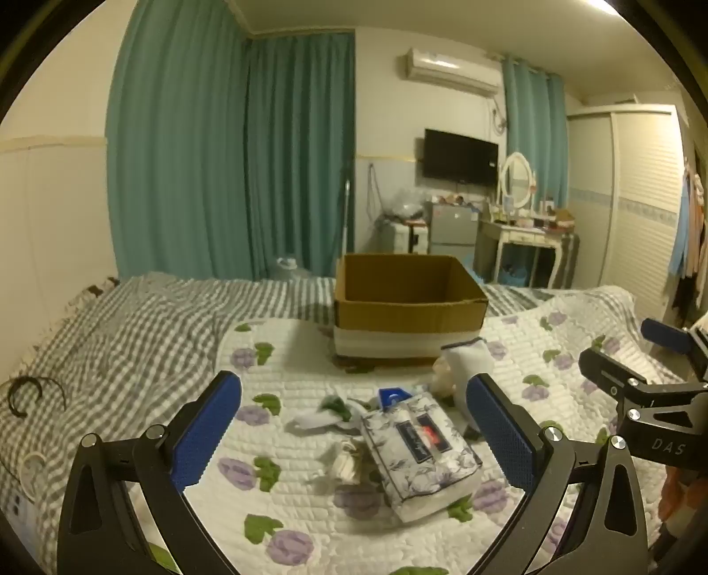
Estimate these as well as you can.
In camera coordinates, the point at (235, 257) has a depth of 1.905m.
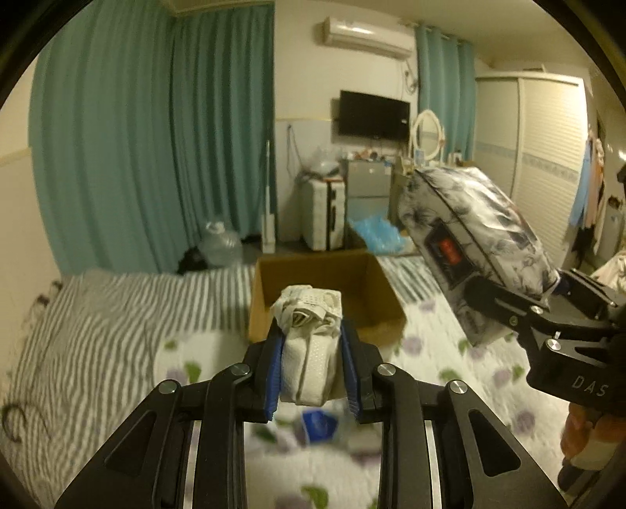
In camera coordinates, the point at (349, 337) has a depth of 0.093m.
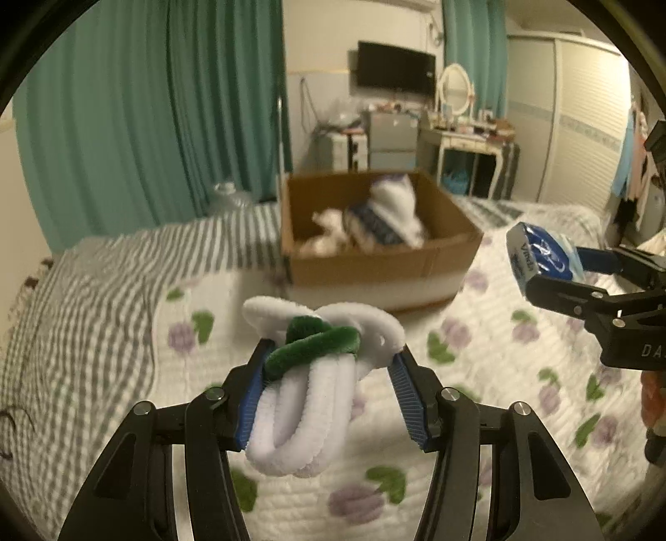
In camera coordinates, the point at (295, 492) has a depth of 0.167m.
